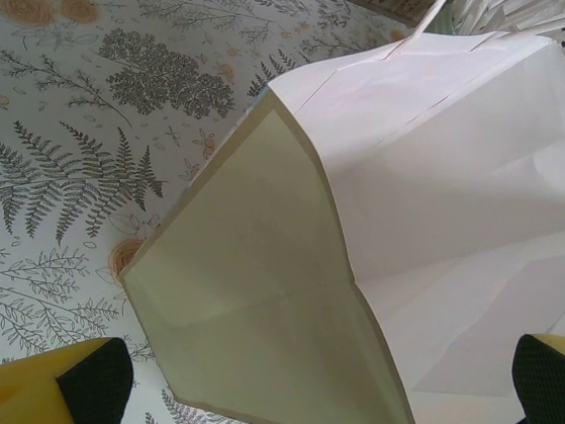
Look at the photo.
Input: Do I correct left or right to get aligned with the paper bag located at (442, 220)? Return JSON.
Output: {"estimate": "right"}
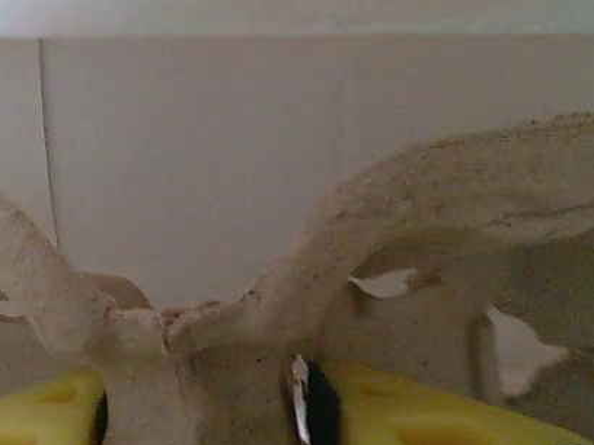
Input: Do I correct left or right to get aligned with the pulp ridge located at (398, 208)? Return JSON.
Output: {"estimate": "right"}
